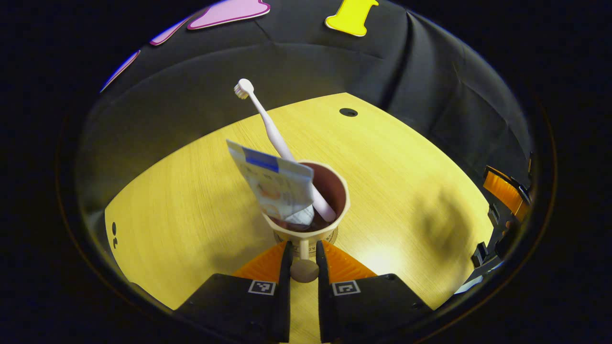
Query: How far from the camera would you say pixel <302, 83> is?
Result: approx. 332mm
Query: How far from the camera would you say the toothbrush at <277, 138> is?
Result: approx. 134mm
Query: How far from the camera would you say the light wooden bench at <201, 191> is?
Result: approx. 230mm
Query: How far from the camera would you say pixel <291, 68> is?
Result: approx. 276mm
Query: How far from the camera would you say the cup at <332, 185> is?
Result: approx. 155mm
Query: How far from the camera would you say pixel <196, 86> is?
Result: approx. 194mm
